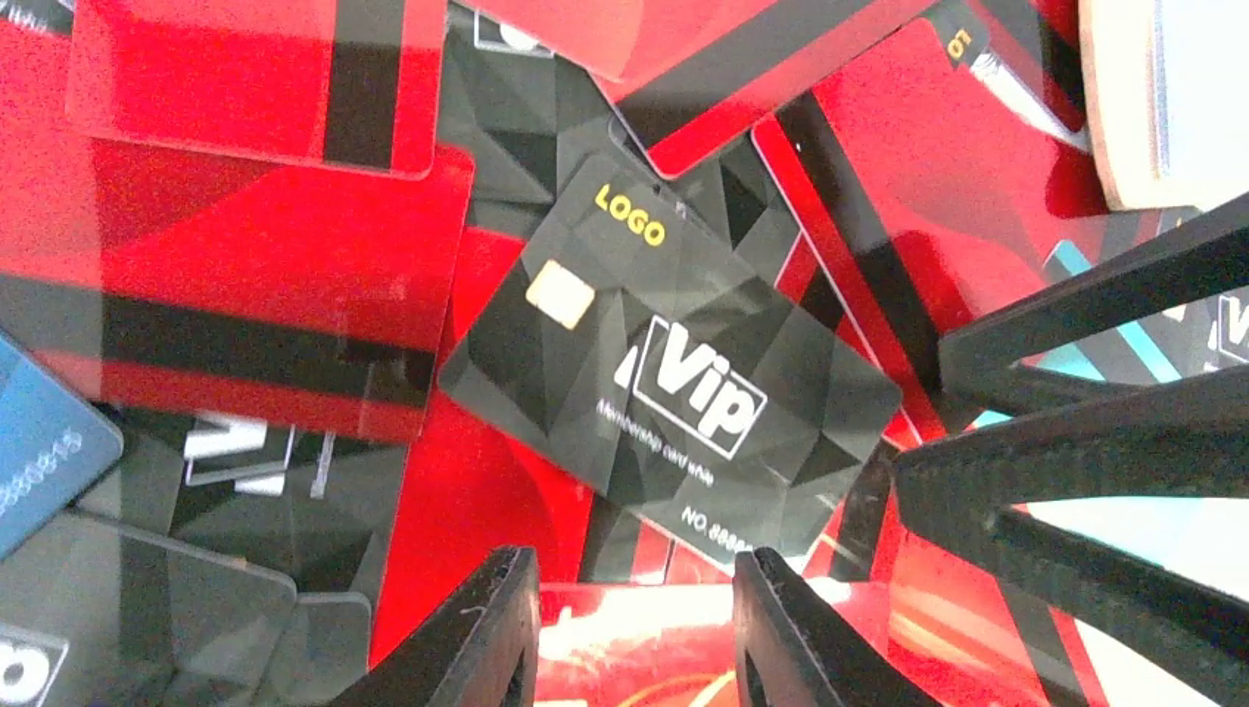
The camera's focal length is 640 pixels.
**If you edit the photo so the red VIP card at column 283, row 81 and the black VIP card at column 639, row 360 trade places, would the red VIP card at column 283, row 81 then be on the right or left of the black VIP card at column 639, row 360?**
Right

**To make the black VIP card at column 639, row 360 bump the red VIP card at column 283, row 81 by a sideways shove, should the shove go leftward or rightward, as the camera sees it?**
Leftward

